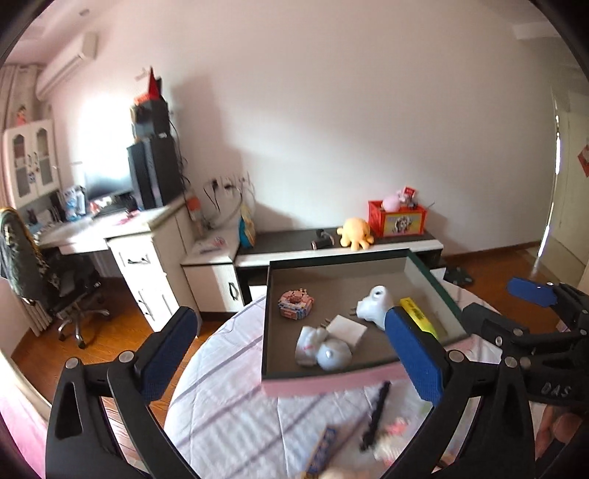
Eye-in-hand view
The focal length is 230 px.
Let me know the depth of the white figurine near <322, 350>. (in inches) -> approximately 9.8 inches
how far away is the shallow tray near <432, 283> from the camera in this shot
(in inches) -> approximately 12.8 inches
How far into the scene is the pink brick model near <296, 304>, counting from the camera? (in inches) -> approximately 13.9 inches
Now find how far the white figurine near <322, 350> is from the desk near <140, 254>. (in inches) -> approximately 38.8 inches
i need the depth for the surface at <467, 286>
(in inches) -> approximately 51.5 inches
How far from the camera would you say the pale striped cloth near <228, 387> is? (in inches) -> approximately 9.6 inches
